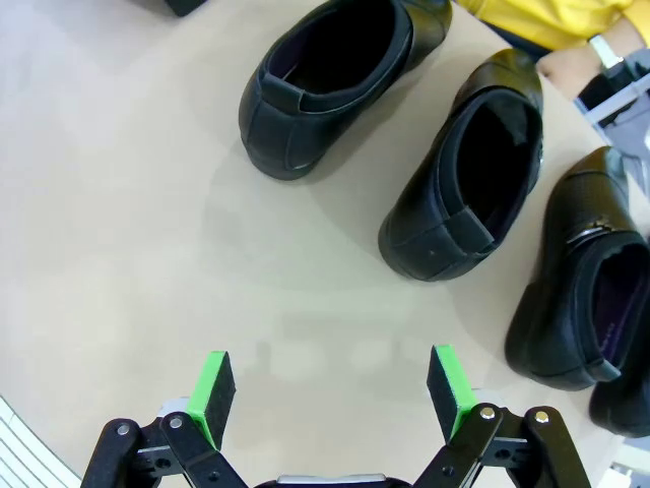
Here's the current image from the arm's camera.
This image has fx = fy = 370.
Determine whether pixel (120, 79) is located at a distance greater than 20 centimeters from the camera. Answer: Yes
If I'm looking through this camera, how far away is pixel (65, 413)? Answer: 22 centimeters
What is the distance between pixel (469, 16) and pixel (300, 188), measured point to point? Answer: 29 centimeters
